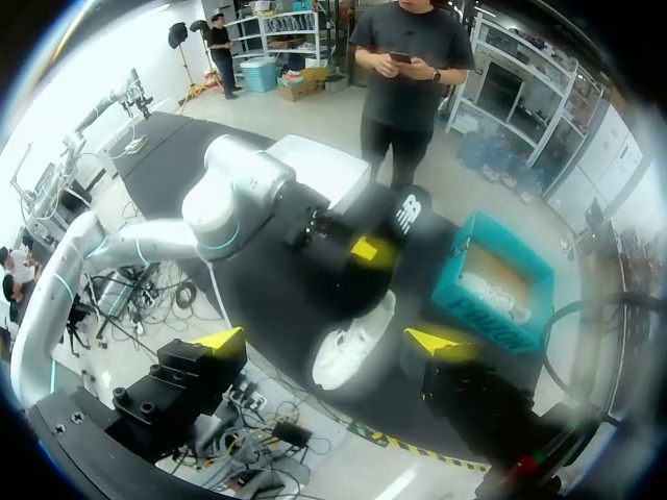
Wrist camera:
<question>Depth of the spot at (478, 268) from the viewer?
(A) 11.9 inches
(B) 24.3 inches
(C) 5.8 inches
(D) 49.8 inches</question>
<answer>(B)</answer>
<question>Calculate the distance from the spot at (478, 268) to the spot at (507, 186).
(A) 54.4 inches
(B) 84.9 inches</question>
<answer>(B)</answer>
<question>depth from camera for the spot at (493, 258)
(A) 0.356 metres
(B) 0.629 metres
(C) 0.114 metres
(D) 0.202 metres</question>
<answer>(B)</answer>
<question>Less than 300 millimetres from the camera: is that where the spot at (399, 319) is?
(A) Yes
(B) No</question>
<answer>(B)</answer>
